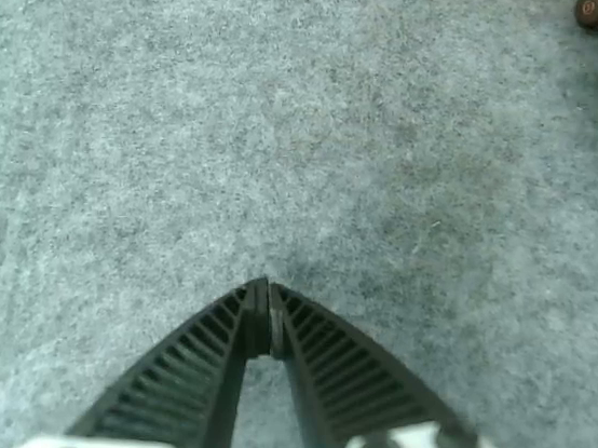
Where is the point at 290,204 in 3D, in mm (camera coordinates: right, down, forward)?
(-3, -7, 176)

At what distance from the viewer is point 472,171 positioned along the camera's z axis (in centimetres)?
18.3

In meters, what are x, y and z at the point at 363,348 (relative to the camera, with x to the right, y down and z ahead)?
(0.013, 0.024, 0.096)

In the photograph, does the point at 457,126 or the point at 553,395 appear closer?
the point at 553,395

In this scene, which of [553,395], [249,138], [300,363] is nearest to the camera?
[300,363]

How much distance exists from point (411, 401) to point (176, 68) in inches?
6.22

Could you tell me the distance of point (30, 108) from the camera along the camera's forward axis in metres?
0.18

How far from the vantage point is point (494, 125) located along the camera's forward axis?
189mm

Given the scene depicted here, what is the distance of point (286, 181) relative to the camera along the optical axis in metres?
0.18

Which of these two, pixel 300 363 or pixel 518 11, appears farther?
pixel 518 11

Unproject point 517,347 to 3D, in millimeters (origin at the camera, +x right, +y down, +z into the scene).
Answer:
(72, 41, 163)

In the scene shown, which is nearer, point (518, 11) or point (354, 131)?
point (354, 131)

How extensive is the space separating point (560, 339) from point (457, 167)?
0.224 feet

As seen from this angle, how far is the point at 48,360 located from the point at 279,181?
95 millimetres

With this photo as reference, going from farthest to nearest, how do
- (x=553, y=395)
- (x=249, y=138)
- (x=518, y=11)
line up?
(x=518, y=11) → (x=249, y=138) → (x=553, y=395)

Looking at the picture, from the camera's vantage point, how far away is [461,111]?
7.51 inches

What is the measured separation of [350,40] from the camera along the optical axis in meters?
0.20

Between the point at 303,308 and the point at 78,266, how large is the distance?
0.303 feet

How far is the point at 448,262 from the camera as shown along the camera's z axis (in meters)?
0.17

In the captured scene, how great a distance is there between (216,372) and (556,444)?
0.12 meters

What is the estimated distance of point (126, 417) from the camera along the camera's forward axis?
0.266 feet

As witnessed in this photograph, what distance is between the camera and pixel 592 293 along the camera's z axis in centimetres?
17.0

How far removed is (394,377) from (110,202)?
0.410 ft
